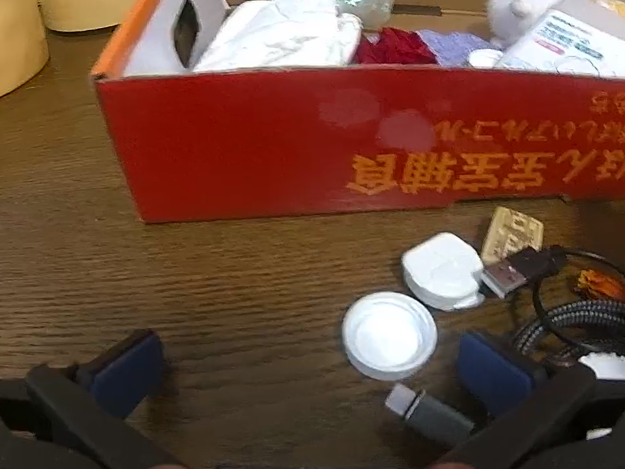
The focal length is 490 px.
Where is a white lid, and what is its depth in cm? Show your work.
Pixel: (389, 334)
Edges: (341, 337), (438, 337)
Apparent size = 438 − 341 = 97 px
Real size ≈ 3.2 cm
Depth = focal length × real size ÷ apparent size = 490 × 3.2 ÷ 97 = 16.2 cm
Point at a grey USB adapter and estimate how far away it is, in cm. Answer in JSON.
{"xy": [427, 409], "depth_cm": 13.0}
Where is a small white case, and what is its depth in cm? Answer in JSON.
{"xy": [442, 269], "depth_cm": 16.9}
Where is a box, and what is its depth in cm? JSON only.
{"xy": [379, 145], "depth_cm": 17.7}
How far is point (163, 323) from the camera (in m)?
0.169
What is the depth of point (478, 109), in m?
0.166
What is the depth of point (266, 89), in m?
0.156
